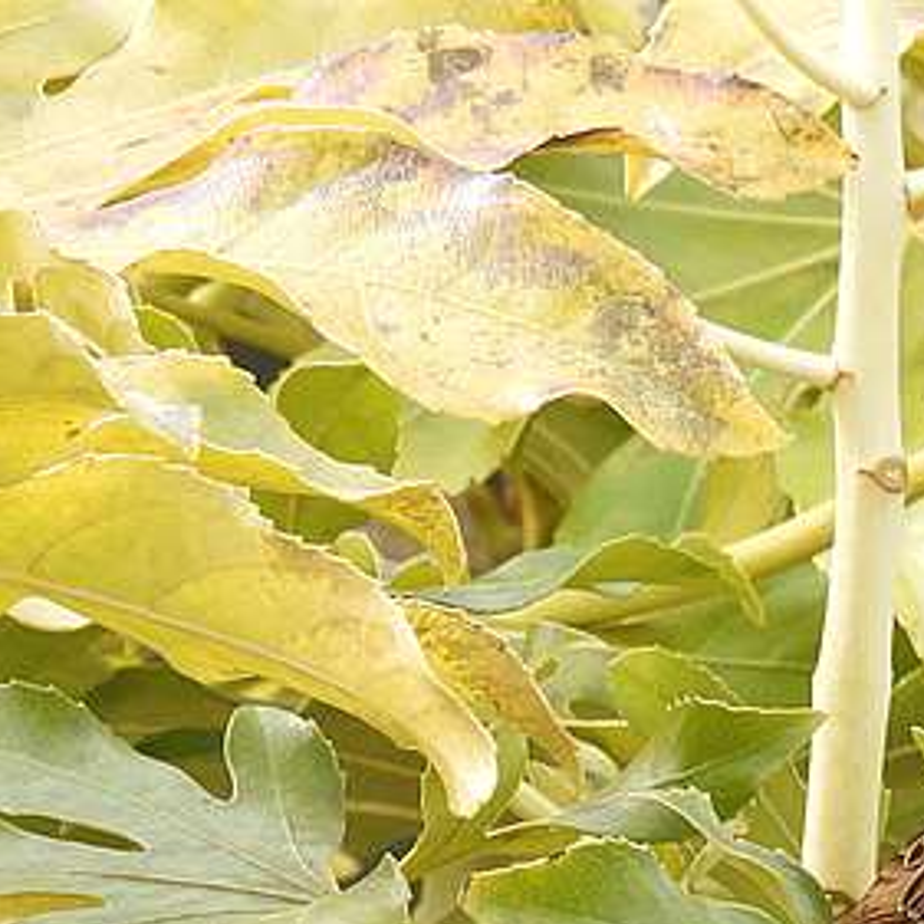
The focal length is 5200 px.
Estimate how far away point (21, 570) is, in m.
0.73
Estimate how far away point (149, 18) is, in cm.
85.5
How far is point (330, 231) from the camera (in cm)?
74.3
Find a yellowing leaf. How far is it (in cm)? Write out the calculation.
Pixel: (442, 281)
Edge pixels: (106, 208), (771, 419)
Apparent size = sqrt((771 - 106)^2 + (419 - 208)^2) = 698 px
Actual size ≈ 9.9 cm
Depth = focal length * actual size / apparent size = 5200 * 9.9 / 698 = 73.8 cm
